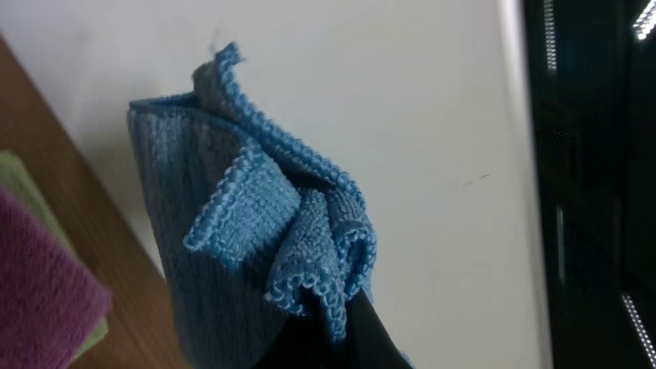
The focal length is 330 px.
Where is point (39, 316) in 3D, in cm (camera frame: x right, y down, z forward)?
(-14.7, 6.6, 16.7)

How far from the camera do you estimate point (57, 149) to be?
0.27 metres

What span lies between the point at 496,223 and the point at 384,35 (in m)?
0.21

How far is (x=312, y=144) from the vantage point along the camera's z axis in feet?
1.02

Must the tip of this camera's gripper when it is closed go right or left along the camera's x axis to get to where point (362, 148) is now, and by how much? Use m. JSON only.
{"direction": "right", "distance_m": 0.030}

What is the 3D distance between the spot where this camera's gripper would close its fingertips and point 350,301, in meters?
0.02

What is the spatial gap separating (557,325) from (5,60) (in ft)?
1.94

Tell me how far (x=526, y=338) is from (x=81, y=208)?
47.3 centimetres

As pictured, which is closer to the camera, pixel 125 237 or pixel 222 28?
pixel 222 28

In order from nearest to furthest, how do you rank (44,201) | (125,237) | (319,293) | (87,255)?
(319,293) < (44,201) < (87,255) < (125,237)

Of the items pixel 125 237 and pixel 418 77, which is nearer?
pixel 418 77

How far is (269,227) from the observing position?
0.262ft

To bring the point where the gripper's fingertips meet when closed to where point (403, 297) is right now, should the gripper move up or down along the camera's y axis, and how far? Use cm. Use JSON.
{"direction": "down", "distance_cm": 9.2}

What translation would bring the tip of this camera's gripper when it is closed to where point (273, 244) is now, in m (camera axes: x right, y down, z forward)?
(-0.013, -0.019, -0.015)

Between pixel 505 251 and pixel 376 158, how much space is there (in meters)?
0.17

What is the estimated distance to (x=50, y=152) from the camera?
261mm

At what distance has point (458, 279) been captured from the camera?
0.35m

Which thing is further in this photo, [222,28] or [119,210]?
[119,210]

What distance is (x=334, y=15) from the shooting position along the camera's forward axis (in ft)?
0.87

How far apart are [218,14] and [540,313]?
443mm

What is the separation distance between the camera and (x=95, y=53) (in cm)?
28.7

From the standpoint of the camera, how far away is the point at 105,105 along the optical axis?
303 millimetres

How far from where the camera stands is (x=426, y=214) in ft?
1.08

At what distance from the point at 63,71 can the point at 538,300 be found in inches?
20.31

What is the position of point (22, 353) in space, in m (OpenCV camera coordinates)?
(-0.153, 0.083, 0.164)

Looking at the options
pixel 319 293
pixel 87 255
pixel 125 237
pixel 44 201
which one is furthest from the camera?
pixel 125 237

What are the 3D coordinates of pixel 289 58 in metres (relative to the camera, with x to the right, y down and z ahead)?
(-0.035, -0.106, 0.280)
